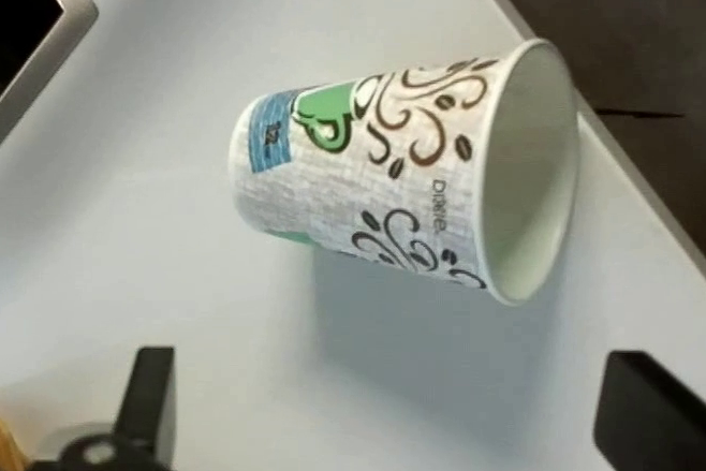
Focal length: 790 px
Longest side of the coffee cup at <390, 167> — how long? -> 13 cm
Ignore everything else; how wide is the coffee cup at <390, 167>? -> 7 cm
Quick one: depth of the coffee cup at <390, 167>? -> 26 cm
